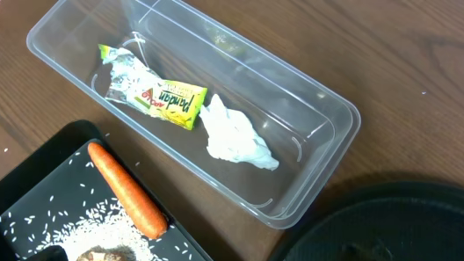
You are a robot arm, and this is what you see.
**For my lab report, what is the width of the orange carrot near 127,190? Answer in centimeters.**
2.8 centimeters

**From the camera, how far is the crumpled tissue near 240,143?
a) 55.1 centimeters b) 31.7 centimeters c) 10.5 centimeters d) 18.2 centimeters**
b

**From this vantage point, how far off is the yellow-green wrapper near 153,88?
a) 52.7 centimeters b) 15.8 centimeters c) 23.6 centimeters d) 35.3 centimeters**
d

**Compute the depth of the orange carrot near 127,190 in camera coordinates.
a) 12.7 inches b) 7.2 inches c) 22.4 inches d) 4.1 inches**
a

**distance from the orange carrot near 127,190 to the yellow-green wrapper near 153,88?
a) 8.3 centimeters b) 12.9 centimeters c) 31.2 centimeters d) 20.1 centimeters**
b

